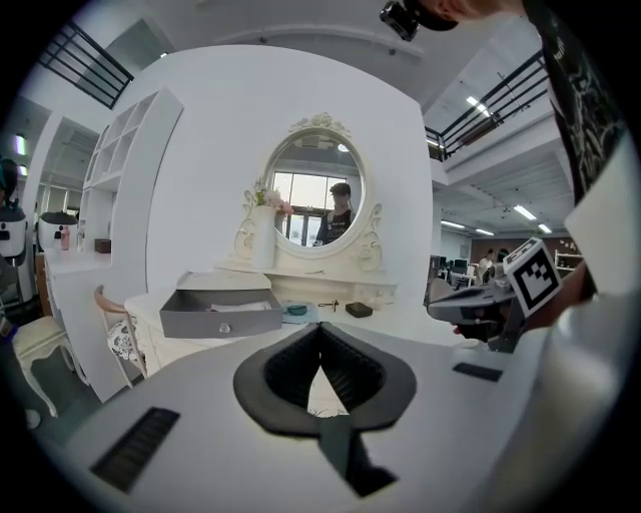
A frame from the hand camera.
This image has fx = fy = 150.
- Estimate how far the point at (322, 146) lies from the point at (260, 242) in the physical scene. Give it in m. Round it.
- 0.55 m
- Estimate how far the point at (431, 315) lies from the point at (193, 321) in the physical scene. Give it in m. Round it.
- 0.40 m
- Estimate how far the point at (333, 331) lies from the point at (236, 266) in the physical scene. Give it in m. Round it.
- 0.57 m
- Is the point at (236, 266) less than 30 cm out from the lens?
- no
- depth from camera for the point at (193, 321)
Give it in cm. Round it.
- 21 cm
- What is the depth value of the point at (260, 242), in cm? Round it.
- 55 cm
